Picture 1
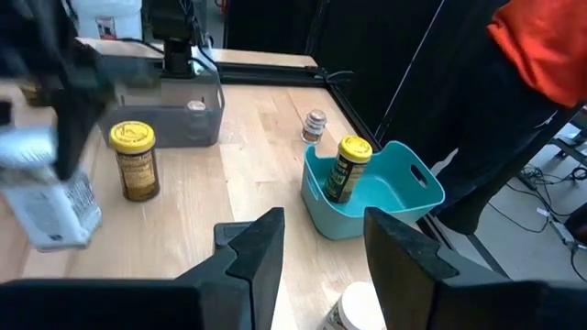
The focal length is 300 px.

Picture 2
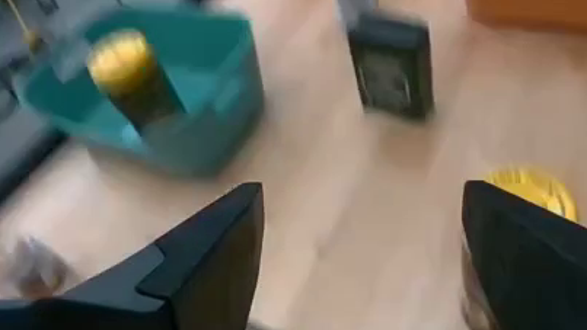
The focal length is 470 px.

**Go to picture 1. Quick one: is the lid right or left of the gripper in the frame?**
Left

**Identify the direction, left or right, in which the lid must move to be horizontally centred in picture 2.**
Left

